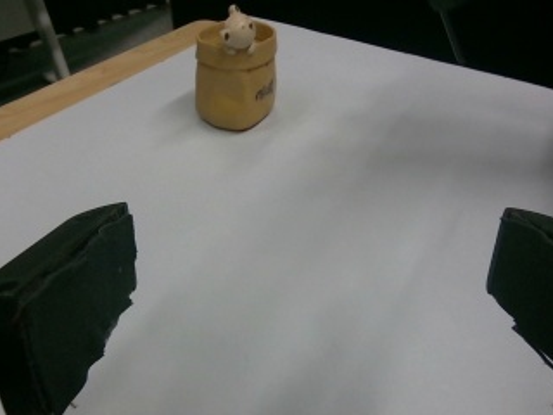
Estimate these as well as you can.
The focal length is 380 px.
Query: Say which is nearer to the lens: the cup at (235, 78) or the point at (387, 353).
Result: the point at (387, 353)
Query: How far from the camera would you say the point at (47, 372) is?
Result: 2.4 inches
Query: Which has more distance from the camera: the point at (192, 230) or the point at (247, 365)?
Result: the point at (192, 230)
Query: Work out how far the cup at (235, 78) is from the point at (387, 353).
Result: 9.6 inches
Query: Give me the depth of the point at (337, 348).
Result: 8.2 inches
Query: Less than 6 inches between the lens and the point at (393, 377)? Write 1 for yes and 0 for no.
Result: 0
Query: distance camera the point at (469, 384)
Result: 7.8 inches
Query: Could you tell me how far apart the point at (192, 230) and the point at (47, 372) really are?
Result: 8.2 inches
